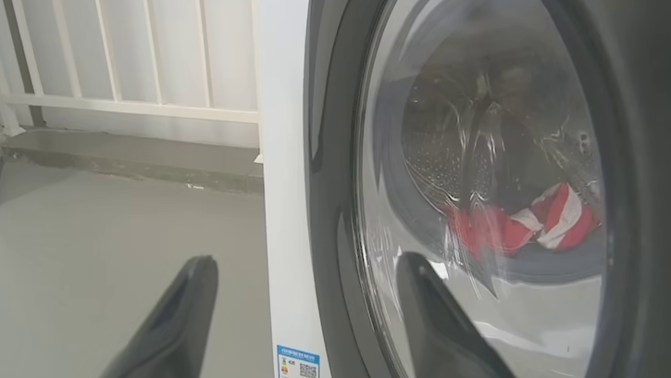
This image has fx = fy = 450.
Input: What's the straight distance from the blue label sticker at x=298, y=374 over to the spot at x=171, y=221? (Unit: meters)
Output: 0.81 m
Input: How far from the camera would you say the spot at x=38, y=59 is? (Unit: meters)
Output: 1.56 m
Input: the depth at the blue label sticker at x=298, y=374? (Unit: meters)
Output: 0.66 m
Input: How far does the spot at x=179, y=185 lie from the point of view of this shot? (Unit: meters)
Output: 1.54 m
